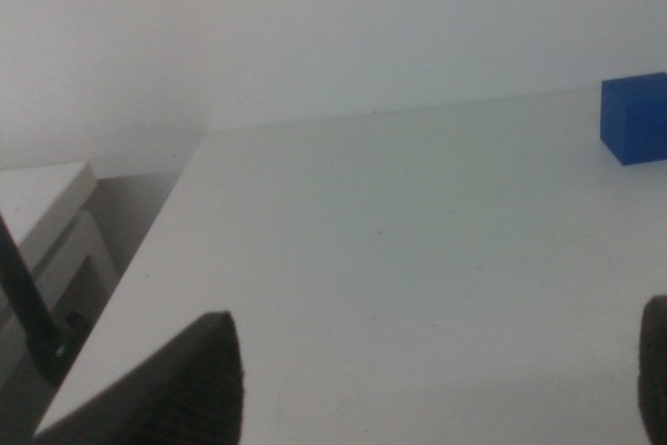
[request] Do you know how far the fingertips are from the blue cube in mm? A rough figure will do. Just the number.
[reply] 408
